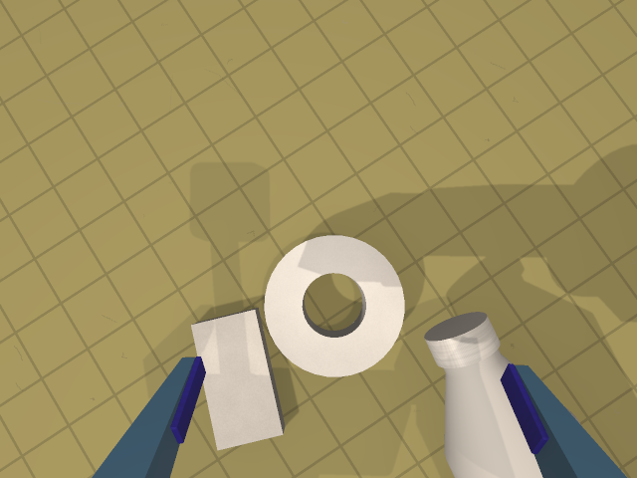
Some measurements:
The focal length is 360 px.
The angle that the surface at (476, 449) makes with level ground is 53 deg.
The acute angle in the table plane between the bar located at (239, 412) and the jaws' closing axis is 75 deg.
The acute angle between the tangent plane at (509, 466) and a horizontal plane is 33 deg.
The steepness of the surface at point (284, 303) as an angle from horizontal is 0 deg.
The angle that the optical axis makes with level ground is 86 deg.
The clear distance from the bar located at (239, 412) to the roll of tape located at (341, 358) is 6 millimeters.
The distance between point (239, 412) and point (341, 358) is 61 millimeters.
